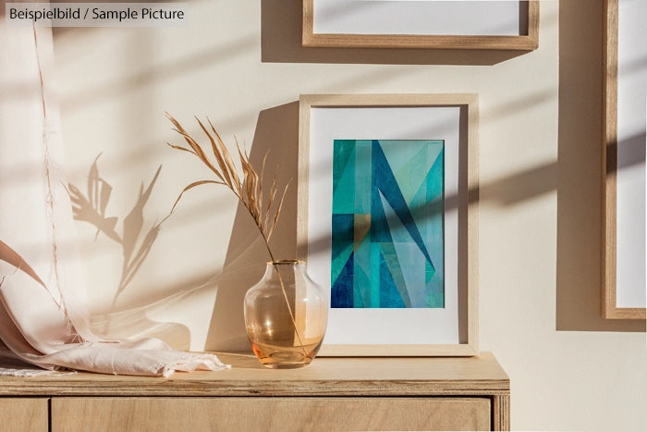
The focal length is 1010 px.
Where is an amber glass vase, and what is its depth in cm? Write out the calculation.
Location: (286, 315)
Endpoints: (284, 368), (286, 260)
Span in the image = √((286 − 284)² + (368 − 260)²) = 108 px
True span ≈ 18.0 cm
Distance = focal length × true span / span in the image = 1010 × 18.0 / 108 = 168.3 cm
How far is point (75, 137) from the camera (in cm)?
183.2
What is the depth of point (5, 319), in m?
1.705
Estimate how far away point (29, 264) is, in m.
1.700
